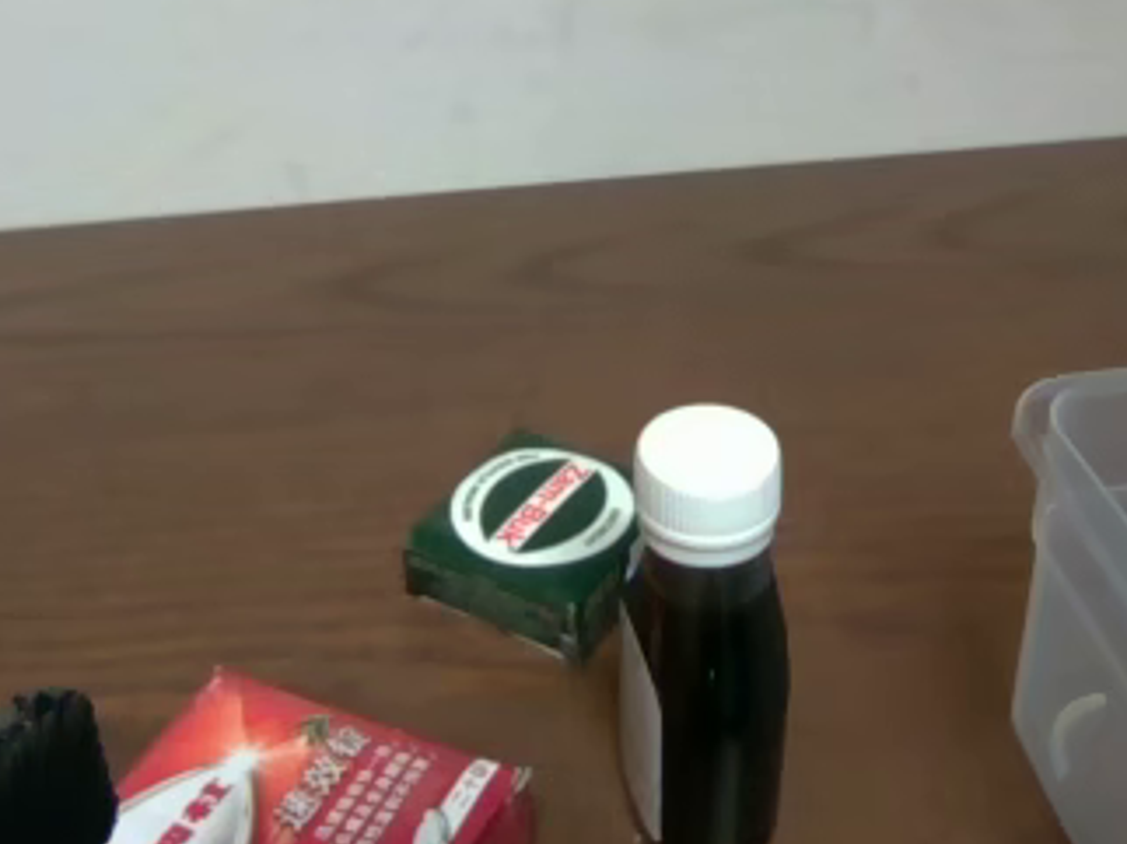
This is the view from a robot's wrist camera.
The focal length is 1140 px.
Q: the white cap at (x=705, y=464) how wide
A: 2.8cm
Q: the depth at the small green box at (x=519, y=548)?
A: 33.5cm
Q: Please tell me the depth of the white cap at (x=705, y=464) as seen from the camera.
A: 22.5cm
